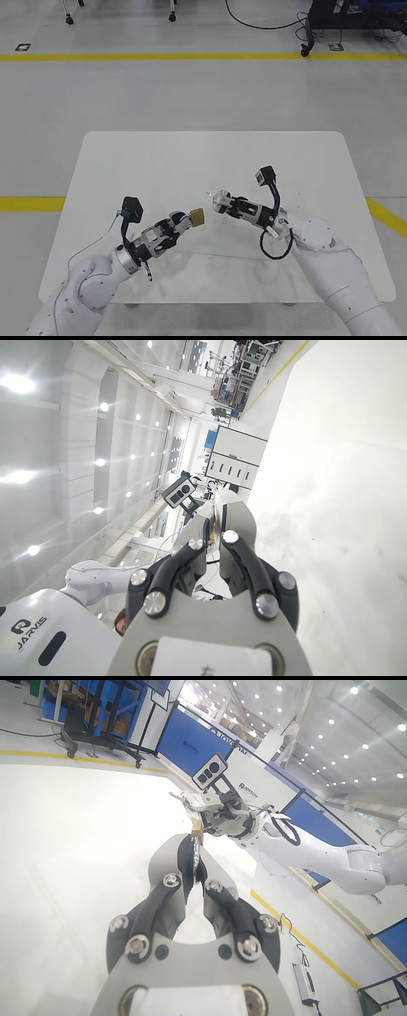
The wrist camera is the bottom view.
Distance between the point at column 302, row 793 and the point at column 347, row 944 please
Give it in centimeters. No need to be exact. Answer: Looks like 237 cm.
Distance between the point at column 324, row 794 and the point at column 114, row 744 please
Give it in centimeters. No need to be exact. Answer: Looks like 737 cm.
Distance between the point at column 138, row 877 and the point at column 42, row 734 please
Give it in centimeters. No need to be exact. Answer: Looks like 257 cm.
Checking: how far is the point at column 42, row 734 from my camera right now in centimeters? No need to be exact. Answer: That's 159 cm.
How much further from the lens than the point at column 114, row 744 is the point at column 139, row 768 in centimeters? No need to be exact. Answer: The point at column 139, row 768 is 36 cm farther back.
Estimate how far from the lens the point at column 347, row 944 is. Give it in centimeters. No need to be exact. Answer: Looks like 198 cm.
